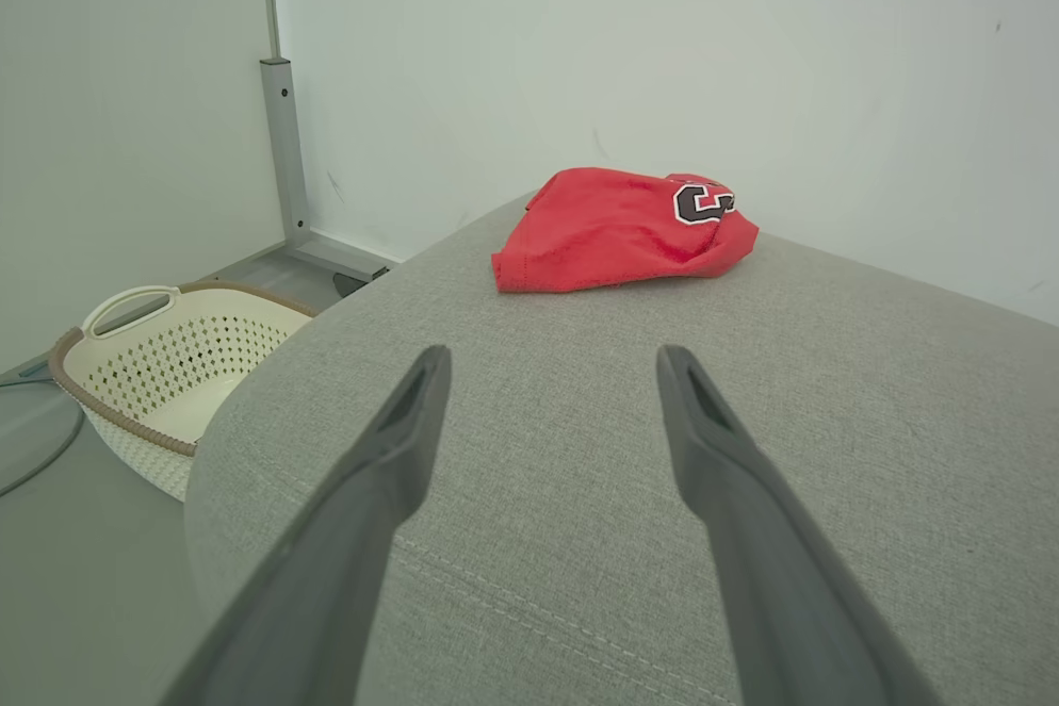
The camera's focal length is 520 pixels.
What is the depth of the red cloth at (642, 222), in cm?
41.8
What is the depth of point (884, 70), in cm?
54.8
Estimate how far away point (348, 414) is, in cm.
28.1
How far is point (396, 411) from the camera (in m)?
0.087
